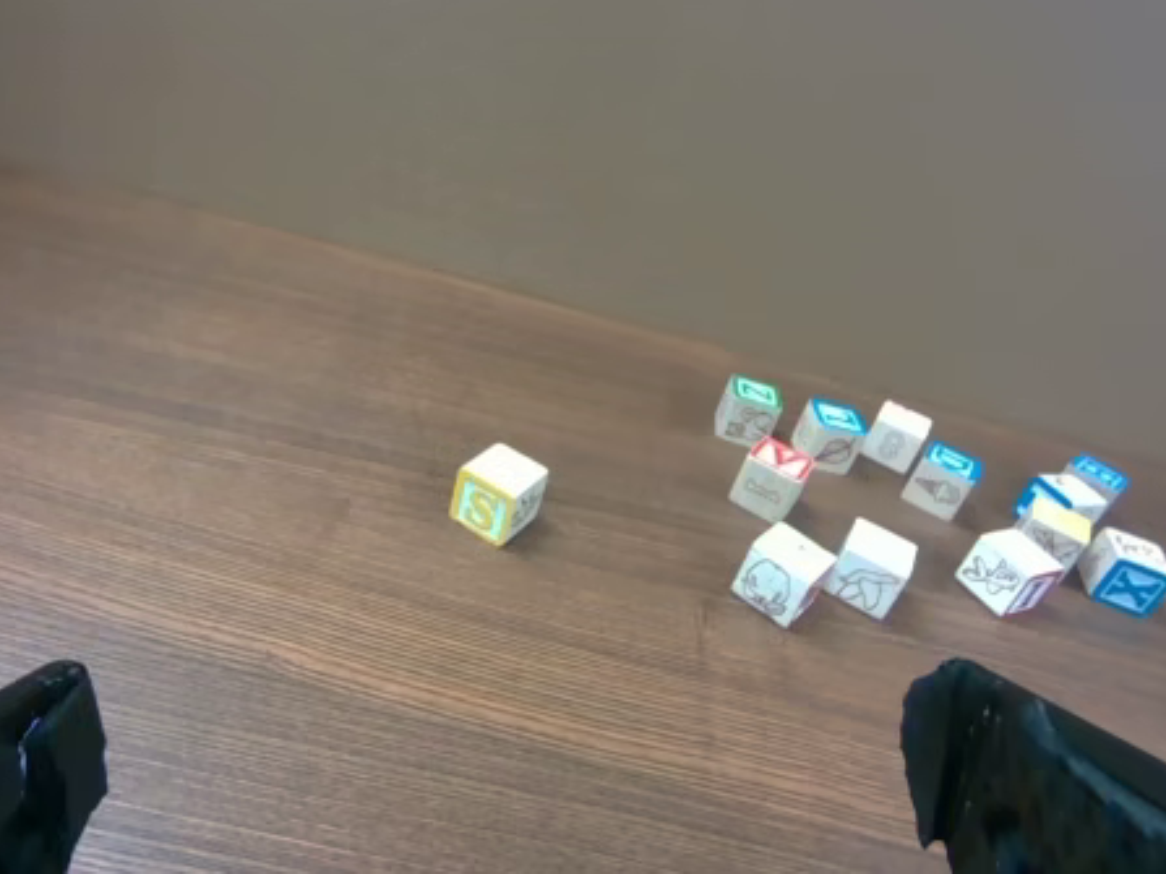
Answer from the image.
lens-to-cream cube @ (781,575) distance ... 37 cm
width of the cream cube @ (781,575) in scene ... 3 cm
